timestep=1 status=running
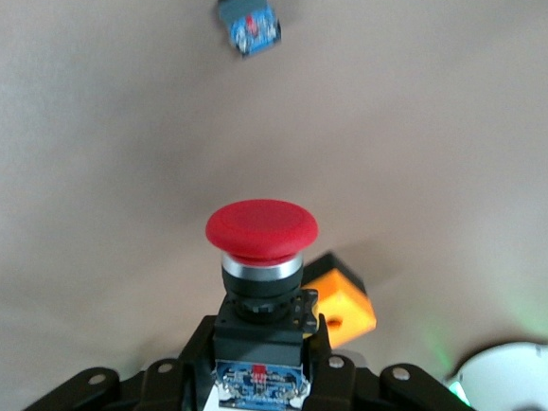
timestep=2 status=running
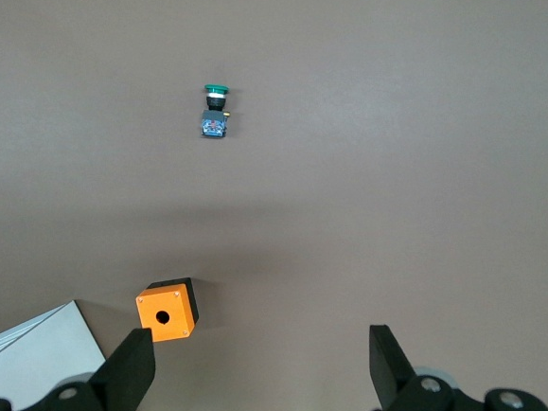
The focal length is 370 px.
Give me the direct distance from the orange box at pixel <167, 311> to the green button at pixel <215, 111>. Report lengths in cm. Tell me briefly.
roughly 32.3 centimetres
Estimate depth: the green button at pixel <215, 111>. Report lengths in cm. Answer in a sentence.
I'd say 56.8 centimetres.
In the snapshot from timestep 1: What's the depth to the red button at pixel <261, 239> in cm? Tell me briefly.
Maybe 12.4 centimetres.
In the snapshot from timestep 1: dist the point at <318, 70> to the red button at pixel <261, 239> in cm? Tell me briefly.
22.2 centimetres
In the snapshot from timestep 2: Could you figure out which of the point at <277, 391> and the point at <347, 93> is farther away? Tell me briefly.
the point at <277, 391>
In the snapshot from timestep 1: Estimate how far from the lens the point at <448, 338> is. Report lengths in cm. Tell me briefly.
Depth: 56.1 centimetres.
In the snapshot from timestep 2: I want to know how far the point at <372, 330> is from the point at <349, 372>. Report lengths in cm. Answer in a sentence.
That's roughly 57.7 centimetres.
